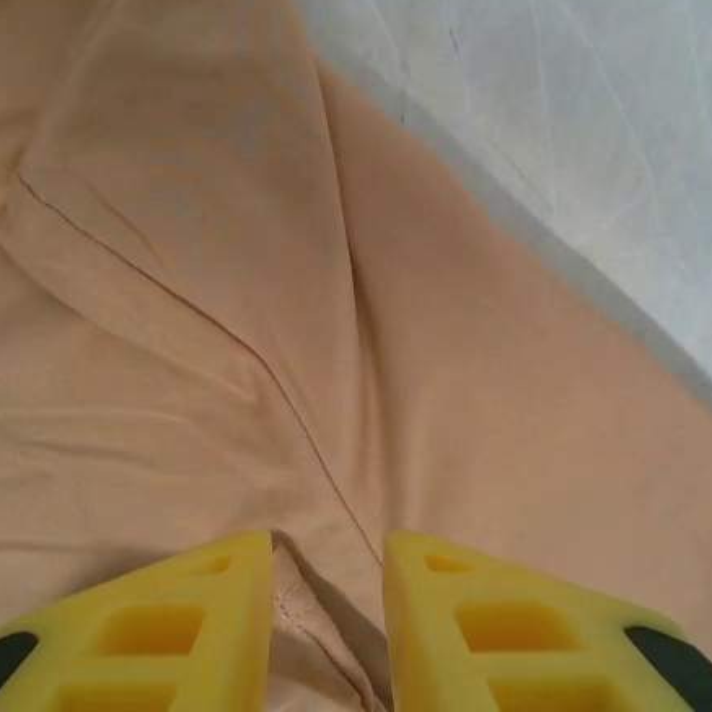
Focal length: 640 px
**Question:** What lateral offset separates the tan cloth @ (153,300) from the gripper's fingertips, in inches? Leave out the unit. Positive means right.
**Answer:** -1.6

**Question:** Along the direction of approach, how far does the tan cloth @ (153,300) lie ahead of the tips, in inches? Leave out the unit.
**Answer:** 2.7

